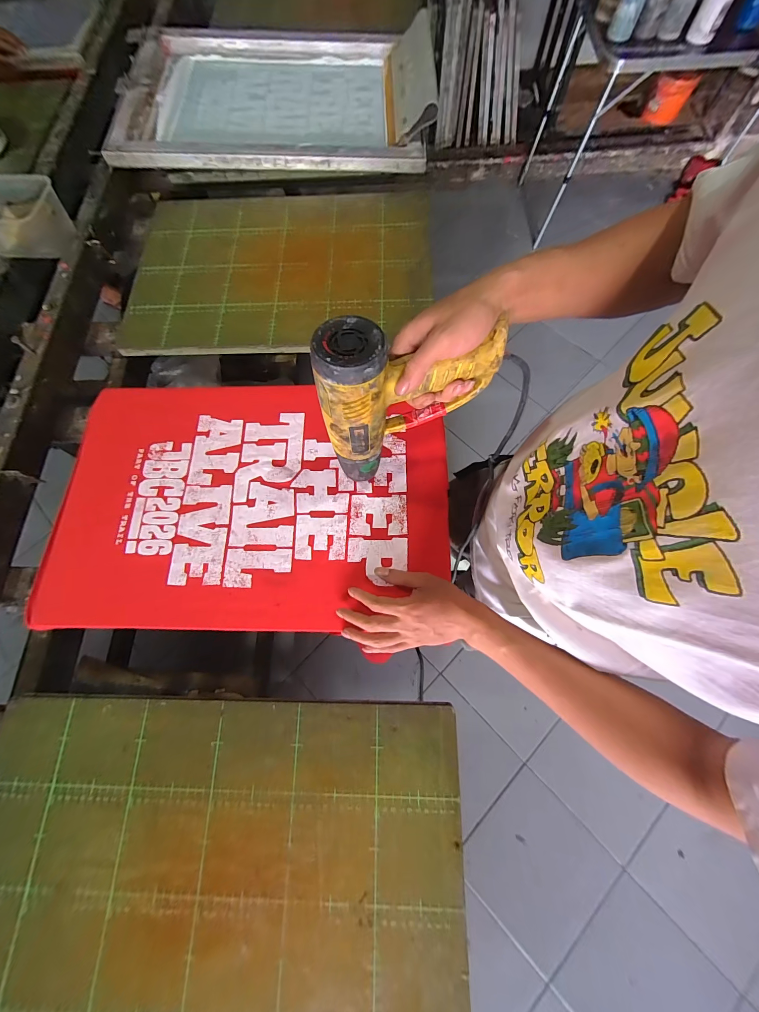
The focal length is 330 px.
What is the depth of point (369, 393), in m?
0.34
